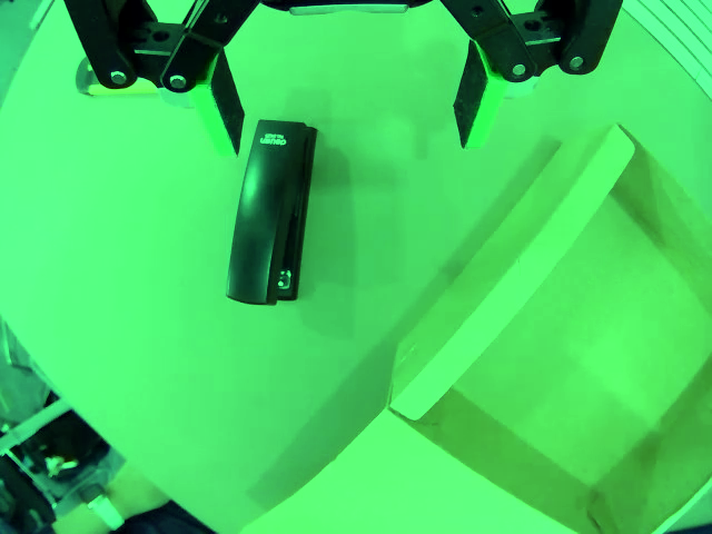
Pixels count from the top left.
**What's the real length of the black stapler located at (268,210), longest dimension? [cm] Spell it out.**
eleven centimetres

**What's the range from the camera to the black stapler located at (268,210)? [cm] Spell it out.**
twenty-three centimetres

